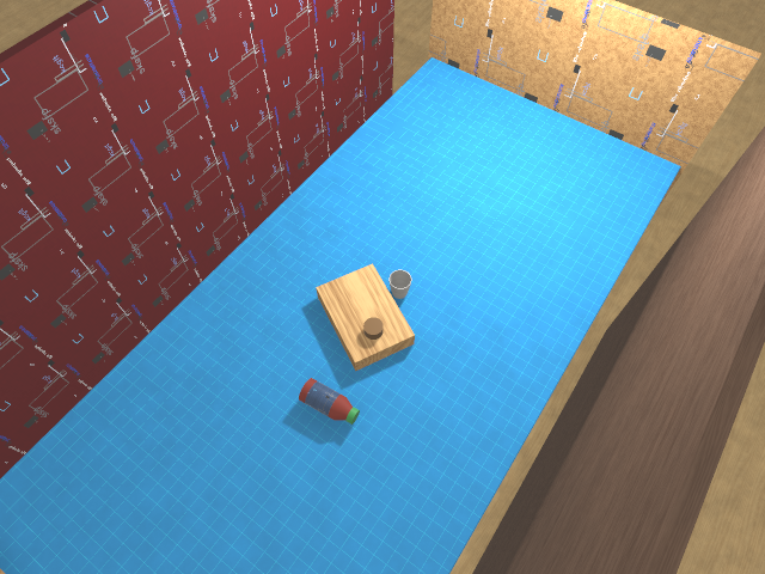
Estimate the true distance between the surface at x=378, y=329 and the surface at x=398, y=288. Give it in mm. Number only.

111

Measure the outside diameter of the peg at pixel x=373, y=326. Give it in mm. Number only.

40

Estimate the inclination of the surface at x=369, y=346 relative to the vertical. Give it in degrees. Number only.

89

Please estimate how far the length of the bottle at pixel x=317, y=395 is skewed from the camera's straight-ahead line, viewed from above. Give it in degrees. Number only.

60

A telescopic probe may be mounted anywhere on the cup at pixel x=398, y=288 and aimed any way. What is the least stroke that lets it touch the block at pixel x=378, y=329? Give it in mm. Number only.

9

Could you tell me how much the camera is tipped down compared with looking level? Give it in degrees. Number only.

59

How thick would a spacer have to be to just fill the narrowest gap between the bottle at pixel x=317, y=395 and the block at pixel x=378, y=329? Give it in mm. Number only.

65

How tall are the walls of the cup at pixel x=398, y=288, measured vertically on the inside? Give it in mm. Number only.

51

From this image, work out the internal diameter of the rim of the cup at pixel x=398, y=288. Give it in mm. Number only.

46

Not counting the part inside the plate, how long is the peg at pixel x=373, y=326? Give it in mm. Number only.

23

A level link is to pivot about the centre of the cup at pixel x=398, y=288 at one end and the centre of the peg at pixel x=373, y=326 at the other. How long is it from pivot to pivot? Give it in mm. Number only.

131

